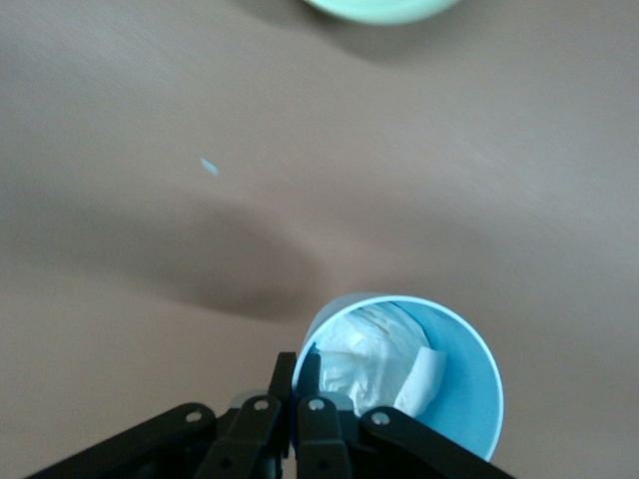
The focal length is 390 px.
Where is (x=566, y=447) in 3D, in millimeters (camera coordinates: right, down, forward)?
(225, 188, 353)

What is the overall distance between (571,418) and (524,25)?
0.326 metres

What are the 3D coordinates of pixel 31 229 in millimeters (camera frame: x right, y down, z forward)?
(-188, -10, 247)

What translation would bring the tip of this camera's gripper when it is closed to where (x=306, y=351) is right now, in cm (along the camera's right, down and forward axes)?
(0.4, -2.2, -2.1)

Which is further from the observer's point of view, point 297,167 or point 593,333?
point 593,333

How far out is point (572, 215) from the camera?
0.286 meters

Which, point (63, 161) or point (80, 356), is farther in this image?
point (80, 356)

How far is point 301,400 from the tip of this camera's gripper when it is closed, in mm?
45

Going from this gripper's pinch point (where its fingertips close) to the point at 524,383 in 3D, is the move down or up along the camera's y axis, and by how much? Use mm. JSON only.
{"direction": "down", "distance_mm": 57}

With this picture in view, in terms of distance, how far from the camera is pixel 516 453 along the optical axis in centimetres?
34.8

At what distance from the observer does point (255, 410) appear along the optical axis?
0.115m

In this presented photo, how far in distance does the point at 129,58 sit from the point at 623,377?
0.454 meters

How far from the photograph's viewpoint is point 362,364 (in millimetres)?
179

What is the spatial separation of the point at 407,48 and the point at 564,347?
0.882 ft

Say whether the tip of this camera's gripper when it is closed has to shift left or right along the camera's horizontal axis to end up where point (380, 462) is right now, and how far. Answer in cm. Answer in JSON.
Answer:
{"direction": "right", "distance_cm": 2.7}

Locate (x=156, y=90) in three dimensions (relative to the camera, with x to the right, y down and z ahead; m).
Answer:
(-0.100, -0.093, 0.232)

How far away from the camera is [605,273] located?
0.304 m

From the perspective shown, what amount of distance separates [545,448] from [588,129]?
280 millimetres

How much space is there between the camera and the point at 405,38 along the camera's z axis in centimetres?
23.8

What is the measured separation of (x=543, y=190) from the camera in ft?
0.911

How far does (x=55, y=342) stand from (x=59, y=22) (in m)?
0.207

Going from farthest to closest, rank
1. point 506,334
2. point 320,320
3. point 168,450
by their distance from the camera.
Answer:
point 506,334, point 320,320, point 168,450

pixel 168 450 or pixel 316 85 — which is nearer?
pixel 168 450

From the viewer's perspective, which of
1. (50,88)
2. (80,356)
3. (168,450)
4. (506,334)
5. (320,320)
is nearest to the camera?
(168,450)

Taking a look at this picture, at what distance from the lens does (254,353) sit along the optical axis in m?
0.290

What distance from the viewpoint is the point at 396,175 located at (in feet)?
0.862

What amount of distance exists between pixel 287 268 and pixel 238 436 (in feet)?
0.592
